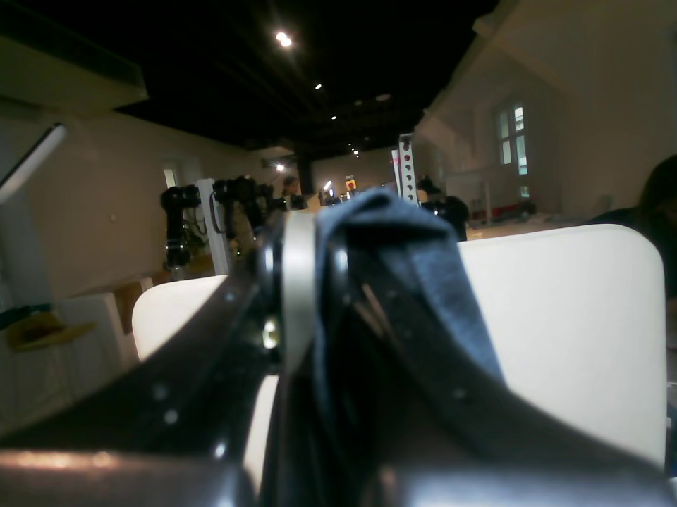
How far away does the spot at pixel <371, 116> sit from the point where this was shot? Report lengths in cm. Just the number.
454.5
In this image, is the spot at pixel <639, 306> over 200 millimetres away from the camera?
yep
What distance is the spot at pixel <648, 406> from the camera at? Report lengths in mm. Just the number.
503
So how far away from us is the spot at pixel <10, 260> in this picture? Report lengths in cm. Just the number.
252.7
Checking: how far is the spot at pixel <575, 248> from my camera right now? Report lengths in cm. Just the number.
47.9
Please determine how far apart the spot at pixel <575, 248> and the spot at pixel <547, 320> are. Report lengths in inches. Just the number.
3.7
